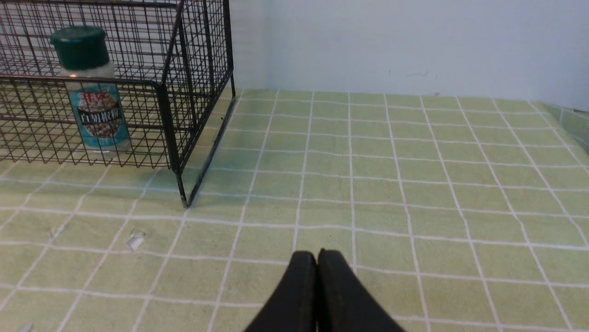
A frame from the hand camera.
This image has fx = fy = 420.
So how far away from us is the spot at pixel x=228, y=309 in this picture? Approximately 29.3 cm.
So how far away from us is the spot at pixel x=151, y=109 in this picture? Approximately 51.5 cm.
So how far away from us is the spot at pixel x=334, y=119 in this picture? Approximately 51.6 cm.
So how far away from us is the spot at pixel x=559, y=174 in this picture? Approximately 43.1 cm.
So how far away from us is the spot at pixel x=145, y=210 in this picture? Approximately 37.5 cm.
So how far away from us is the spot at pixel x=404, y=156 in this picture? Approximately 45.3 cm.
